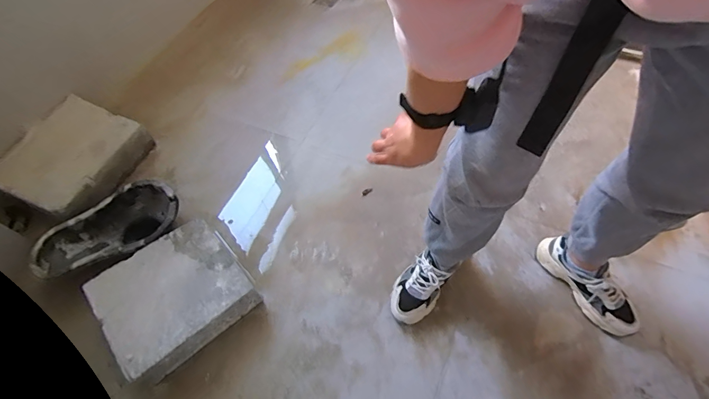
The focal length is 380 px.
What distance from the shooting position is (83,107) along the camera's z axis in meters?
1.199

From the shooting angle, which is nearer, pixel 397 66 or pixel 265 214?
pixel 265 214

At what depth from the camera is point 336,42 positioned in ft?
4.836

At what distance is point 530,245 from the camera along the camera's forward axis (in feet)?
3.271

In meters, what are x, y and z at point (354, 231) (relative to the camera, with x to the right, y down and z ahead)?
(-0.001, 0.088, 1.035)

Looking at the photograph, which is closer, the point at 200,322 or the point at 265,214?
the point at 200,322

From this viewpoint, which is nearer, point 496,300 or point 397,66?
point 496,300

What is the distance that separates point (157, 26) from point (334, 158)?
1169 millimetres

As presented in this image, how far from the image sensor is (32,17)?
4.175 feet

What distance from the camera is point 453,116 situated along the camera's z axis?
0.431 m

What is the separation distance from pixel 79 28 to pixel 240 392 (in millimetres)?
1445

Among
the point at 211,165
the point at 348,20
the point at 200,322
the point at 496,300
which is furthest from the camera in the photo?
the point at 348,20

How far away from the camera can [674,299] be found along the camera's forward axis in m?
0.913

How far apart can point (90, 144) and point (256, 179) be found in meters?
0.485

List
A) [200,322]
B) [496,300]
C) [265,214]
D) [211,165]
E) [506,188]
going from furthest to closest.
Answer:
1. [211,165]
2. [265,214]
3. [496,300]
4. [200,322]
5. [506,188]

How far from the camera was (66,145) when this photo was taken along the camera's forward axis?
1106 mm

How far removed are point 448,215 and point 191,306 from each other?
0.593 m

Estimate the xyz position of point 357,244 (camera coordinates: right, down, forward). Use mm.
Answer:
(8, 121, 1011)

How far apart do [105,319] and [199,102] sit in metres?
0.787

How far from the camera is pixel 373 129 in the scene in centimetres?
120.1

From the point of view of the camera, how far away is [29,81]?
1367 millimetres

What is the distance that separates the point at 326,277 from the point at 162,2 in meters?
1.437

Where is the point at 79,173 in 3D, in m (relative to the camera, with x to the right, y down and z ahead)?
(-0.760, -0.072, 1.046)
